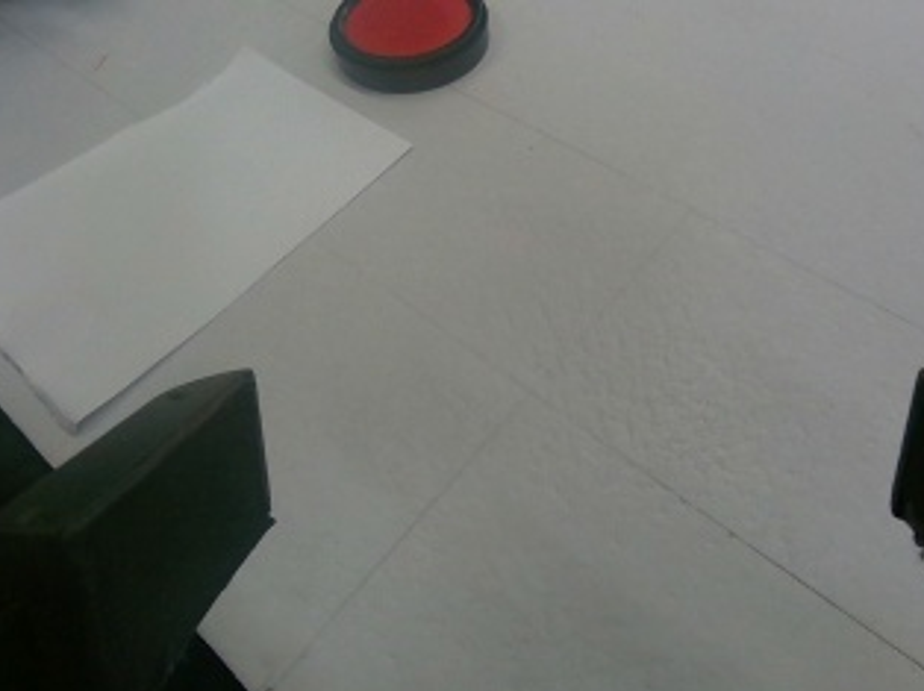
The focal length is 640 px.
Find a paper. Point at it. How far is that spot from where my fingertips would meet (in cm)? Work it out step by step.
Where the fingertips would meet: pixel (570, 389), depth ≈ 11.2 cm
Paper: pixel (163, 222), depth ≈ 23.9 cm
Forward = object depth − fingertip depth = 23.9 − 11.2 = 12.7 cm
Right of the fingertips ≈ -14.3 cm
Down from the fingertips ≈ -5.5 cm
Straight-line distance = √(forward² + right² + down²) = √(12.7² + (-14.3)² + (-5.5)²) = 19.9 cm
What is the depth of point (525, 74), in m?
0.272
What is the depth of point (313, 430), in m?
0.193
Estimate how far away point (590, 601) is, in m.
0.165
